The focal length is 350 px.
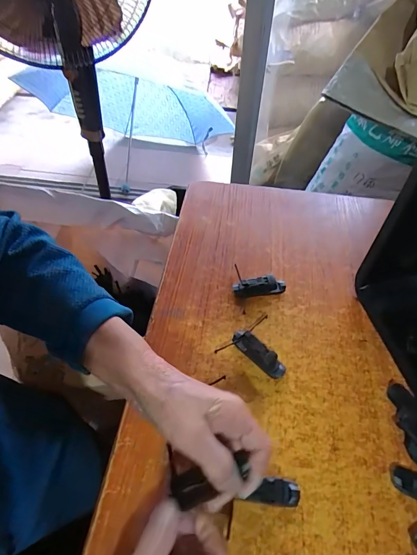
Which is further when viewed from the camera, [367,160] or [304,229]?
[367,160]

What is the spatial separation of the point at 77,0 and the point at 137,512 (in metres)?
0.843

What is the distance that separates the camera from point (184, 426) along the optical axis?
10.10 inches

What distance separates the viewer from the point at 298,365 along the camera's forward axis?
1.367 feet

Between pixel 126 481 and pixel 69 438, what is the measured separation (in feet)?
0.596

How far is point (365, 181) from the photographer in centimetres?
102.3

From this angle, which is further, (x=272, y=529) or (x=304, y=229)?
(x=304, y=229)

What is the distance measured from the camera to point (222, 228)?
57.1 cm

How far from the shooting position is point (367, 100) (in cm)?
94.1

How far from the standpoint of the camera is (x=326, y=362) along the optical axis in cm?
42.0

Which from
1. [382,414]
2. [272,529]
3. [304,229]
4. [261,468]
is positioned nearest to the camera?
[261,468]

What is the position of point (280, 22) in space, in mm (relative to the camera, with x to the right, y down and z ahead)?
(299, -1071, 1445)

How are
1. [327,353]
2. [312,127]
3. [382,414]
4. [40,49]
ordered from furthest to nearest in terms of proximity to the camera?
[312,127] → [40,49] → [327,353] → [382,414]

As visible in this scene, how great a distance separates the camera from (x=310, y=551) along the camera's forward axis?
30.4cm

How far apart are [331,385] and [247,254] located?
0.226 metres

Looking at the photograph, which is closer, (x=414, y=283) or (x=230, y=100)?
(x=414, y=283)

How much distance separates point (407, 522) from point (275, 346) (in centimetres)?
20.7

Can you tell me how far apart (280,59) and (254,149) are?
44.3 centimetres

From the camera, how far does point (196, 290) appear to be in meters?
0.487

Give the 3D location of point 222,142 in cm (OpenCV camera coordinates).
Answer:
(7.6, -73.3, 186.6)

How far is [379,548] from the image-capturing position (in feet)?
1.008

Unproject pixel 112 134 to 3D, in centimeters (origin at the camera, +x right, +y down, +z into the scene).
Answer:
(-50.5, -75.4, 182.3)

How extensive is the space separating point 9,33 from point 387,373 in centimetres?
86.3
